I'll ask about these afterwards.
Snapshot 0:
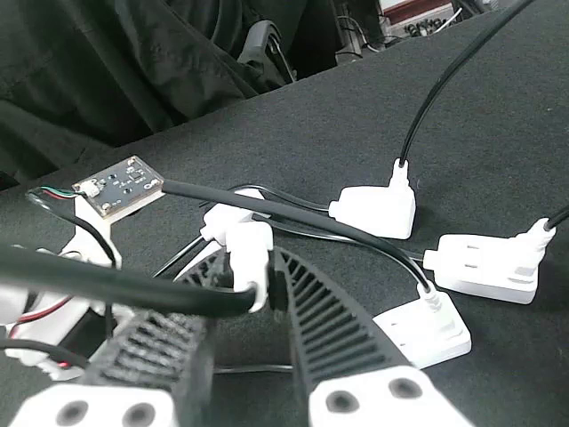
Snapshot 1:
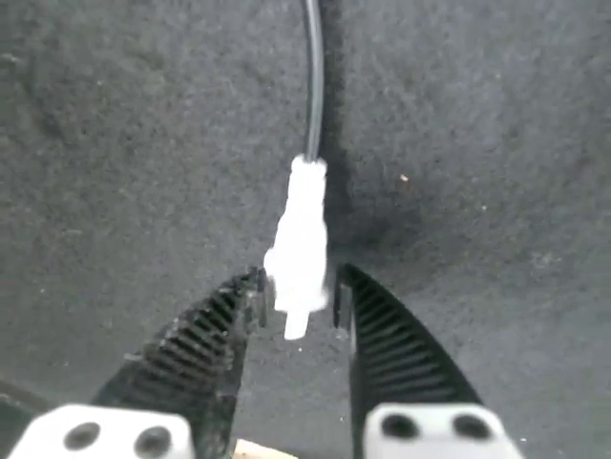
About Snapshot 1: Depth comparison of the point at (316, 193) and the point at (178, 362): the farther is the point at (316, 193).
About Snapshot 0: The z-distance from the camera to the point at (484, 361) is 20.2cm.
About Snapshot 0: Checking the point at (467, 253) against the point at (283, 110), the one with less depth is the point at (467, 253).
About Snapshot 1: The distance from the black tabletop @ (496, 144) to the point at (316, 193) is 4.7cm.
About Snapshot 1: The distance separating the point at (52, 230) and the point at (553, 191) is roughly 14.9cm.
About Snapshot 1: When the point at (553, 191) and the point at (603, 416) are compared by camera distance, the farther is the point at (603, 416).
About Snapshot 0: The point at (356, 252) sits 26.8cm from the camera.
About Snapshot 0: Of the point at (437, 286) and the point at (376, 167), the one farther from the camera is the point at (376, 167).
